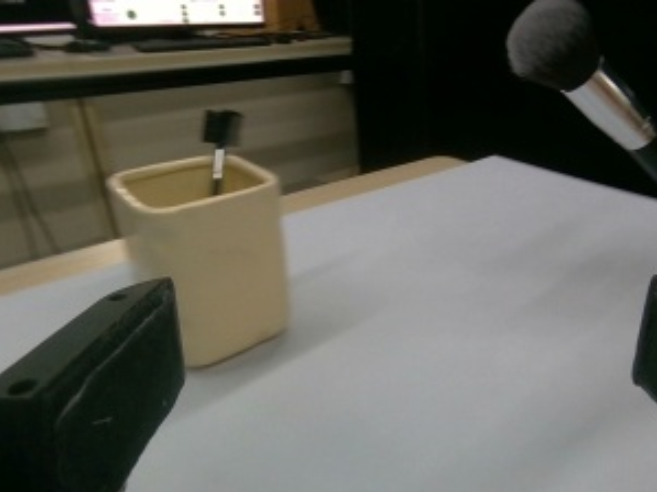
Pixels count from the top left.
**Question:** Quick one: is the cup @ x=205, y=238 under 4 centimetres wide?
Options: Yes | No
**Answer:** No

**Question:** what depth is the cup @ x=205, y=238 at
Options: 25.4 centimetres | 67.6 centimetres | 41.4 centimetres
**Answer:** 25.4 centimetres

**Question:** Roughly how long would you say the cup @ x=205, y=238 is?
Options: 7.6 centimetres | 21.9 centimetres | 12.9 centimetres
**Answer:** 12.9 centimetres

